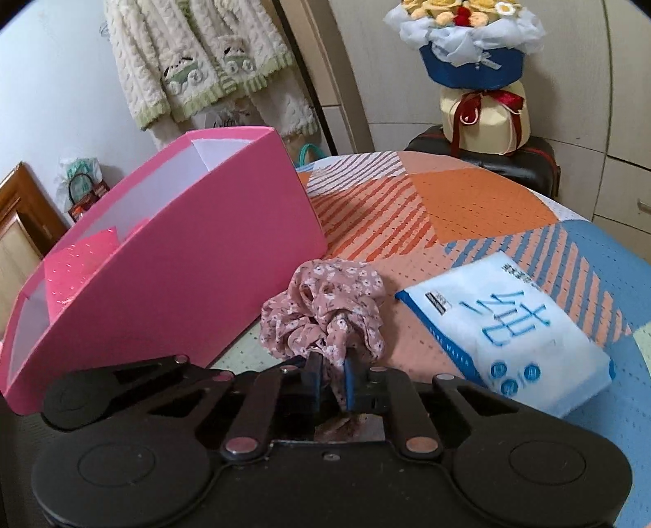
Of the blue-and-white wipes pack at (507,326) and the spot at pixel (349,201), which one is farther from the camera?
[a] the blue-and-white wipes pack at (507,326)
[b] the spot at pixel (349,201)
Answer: b
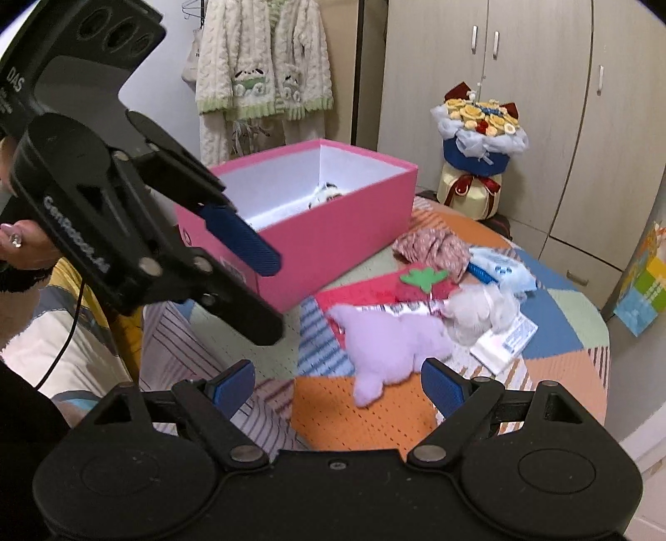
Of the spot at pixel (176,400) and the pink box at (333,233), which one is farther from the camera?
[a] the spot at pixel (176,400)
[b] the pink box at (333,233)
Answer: b
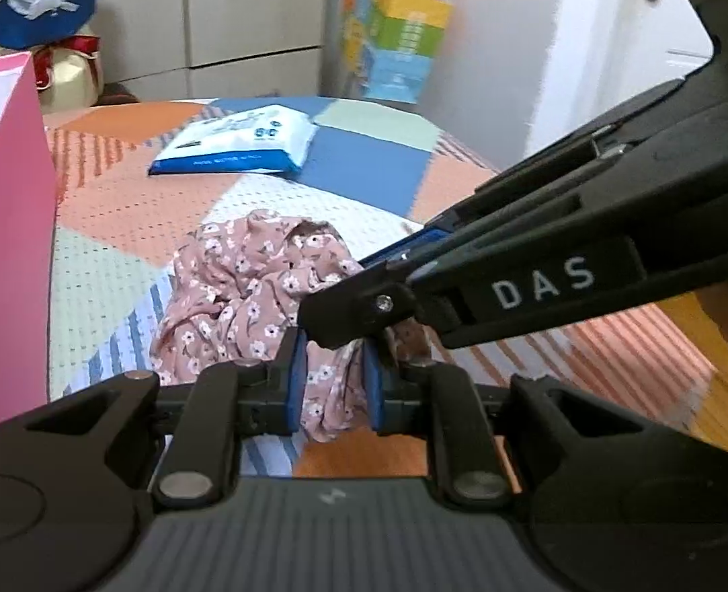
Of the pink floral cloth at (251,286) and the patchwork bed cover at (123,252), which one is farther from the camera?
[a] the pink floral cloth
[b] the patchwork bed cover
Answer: b
